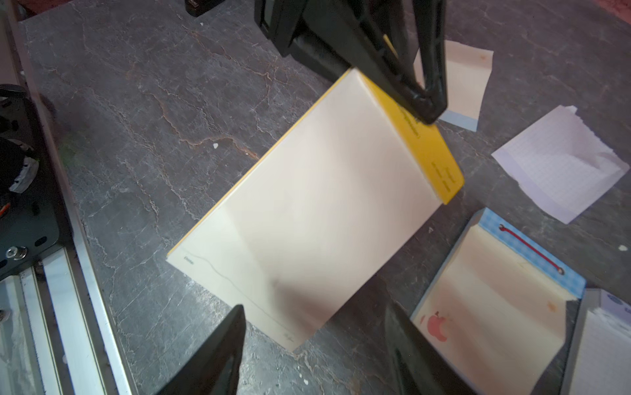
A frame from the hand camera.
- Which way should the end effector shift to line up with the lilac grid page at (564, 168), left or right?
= right
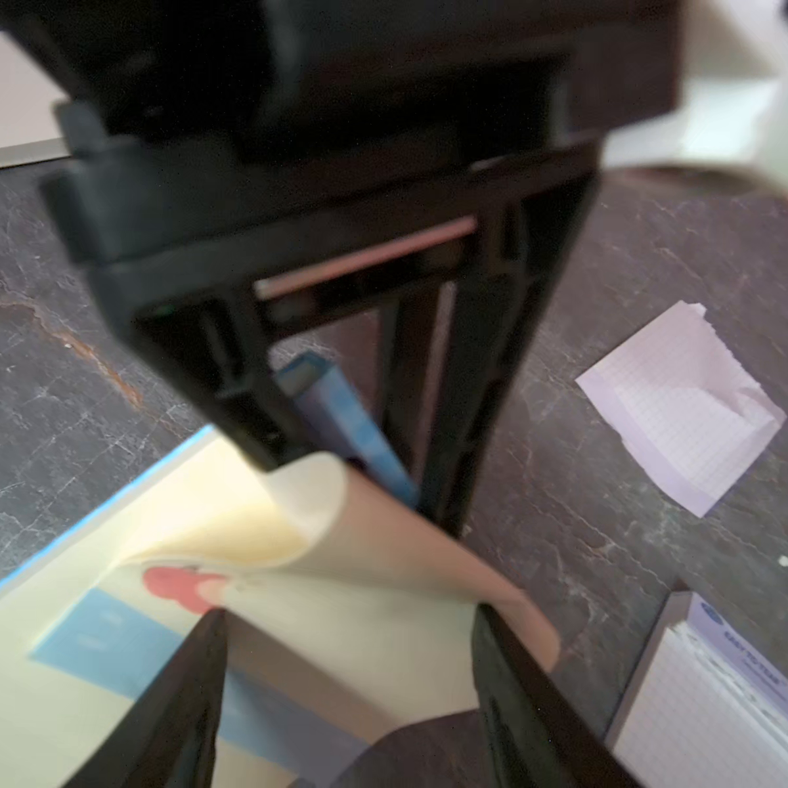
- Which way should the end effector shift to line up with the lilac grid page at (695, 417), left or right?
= right
